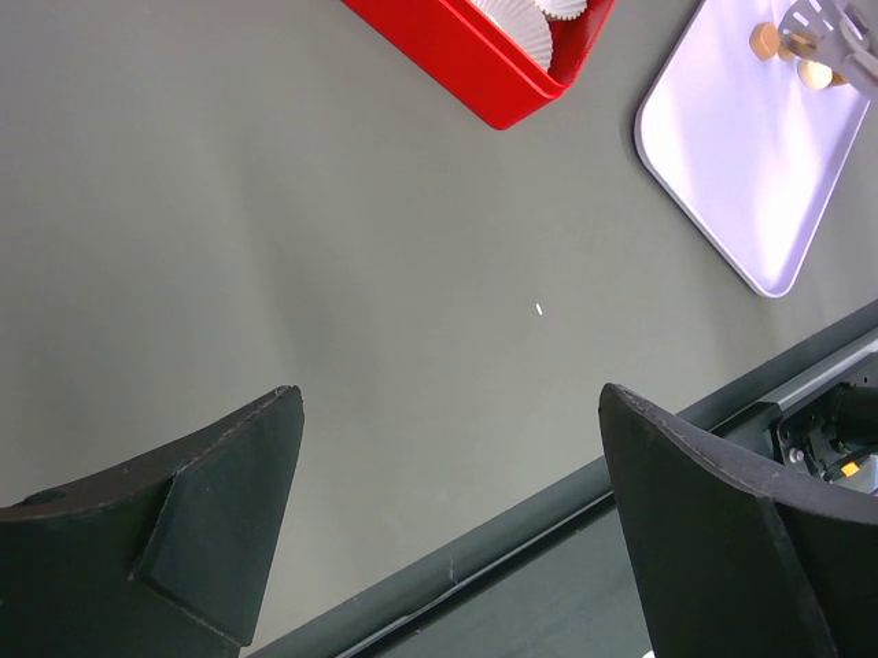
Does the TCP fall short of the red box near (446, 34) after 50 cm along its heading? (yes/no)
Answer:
no
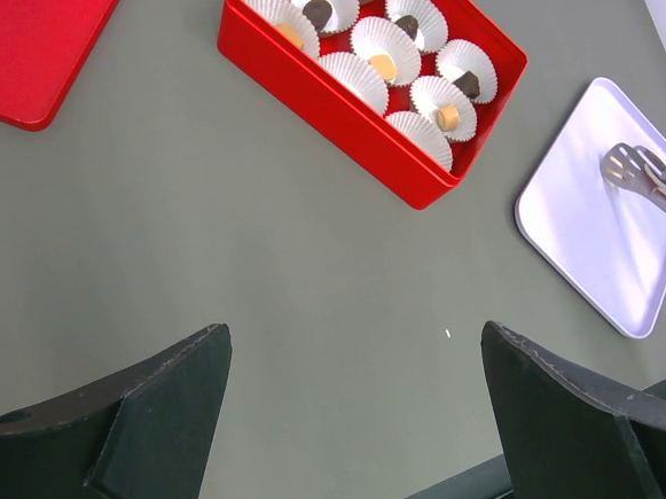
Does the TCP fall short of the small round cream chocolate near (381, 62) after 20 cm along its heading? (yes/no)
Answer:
yes
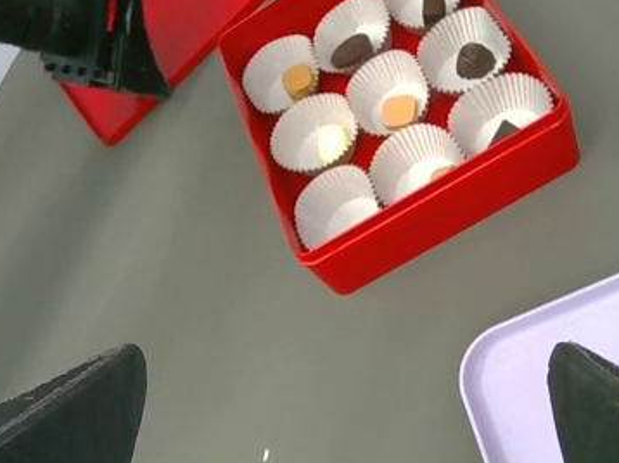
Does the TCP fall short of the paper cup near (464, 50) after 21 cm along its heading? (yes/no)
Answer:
yes
